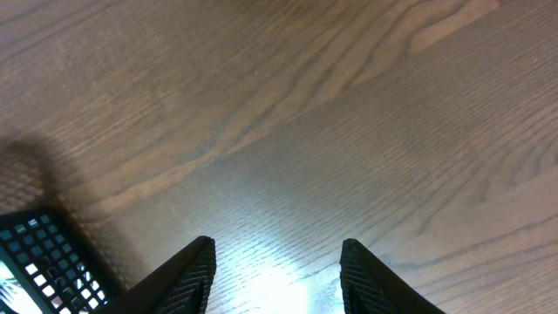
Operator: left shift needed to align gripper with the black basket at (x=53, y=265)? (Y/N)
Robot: Y
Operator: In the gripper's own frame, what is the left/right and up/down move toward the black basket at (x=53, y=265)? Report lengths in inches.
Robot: Shift 8.3in to the left and 5.3in down.
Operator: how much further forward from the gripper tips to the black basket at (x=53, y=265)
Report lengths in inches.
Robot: 4.9in ahead.
